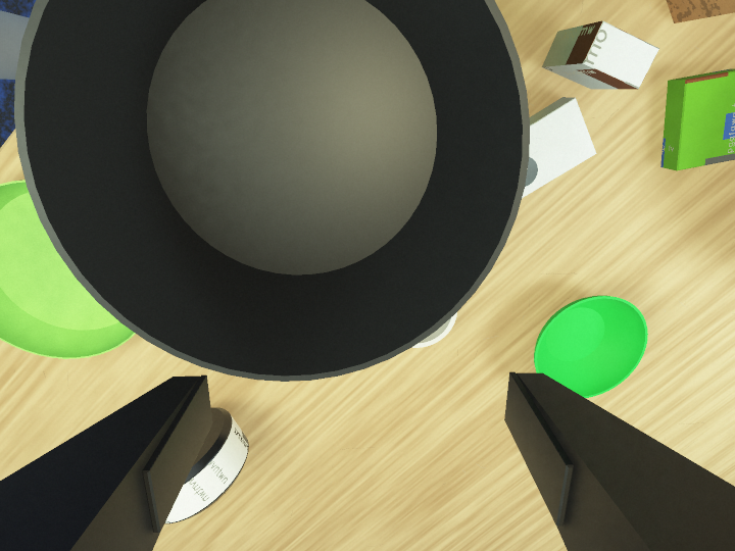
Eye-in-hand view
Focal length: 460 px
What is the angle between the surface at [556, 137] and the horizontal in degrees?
0
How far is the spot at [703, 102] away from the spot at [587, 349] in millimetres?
208
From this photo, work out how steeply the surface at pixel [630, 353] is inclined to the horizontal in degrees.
58
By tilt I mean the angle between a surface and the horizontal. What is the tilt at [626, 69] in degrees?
0
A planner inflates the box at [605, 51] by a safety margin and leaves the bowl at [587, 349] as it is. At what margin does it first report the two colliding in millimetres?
150
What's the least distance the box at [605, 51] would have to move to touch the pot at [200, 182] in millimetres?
70
